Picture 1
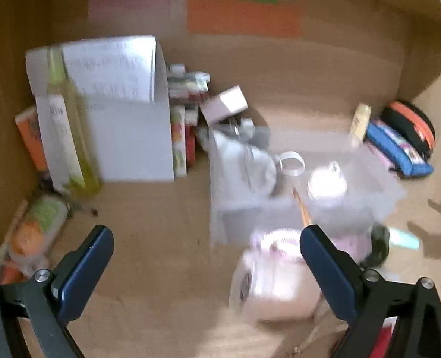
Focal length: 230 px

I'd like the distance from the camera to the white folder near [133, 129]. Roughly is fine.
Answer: Approx. 12 in.
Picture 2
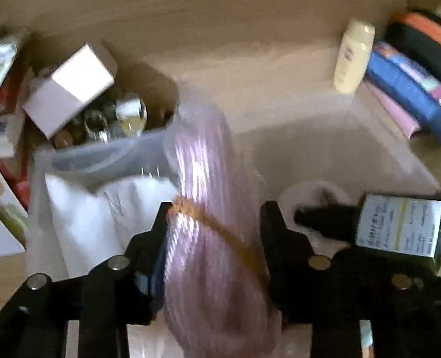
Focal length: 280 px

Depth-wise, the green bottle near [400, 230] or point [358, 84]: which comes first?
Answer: The green bottle near [400, 230].
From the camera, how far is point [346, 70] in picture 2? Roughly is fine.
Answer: Approx. 12 in.
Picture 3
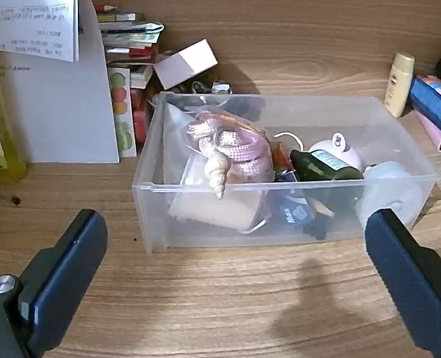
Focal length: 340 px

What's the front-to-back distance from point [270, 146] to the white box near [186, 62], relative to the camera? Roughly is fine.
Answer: Approx. 4 in.
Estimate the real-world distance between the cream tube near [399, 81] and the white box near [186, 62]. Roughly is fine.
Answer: Approx. 12 in.
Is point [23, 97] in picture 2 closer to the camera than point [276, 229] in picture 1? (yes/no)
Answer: Yes.
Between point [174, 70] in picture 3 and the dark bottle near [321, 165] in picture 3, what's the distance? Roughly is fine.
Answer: Approx. 8 in.
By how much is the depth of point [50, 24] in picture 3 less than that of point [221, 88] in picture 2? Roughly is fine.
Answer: 2 in.
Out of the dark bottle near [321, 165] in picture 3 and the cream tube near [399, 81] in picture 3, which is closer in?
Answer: The dark bottle.
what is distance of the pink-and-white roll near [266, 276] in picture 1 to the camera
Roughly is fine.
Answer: Approx. 6 in.
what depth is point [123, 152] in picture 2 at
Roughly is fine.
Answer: Approx. 7 in.
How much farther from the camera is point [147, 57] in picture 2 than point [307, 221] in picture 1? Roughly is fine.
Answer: 2 in.
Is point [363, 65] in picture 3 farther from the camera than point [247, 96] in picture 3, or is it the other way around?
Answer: Point [363, 65] in picture 3.
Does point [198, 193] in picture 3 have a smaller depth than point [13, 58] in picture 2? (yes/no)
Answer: No.
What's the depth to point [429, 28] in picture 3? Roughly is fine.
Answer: Approx. 17 in.
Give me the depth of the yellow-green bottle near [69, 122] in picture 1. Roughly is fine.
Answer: Approx. 9 in.
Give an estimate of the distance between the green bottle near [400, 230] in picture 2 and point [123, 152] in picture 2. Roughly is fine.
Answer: Approx. 7 in.
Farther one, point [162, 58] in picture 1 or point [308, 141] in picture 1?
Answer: Point [308, 141] in picture 1.
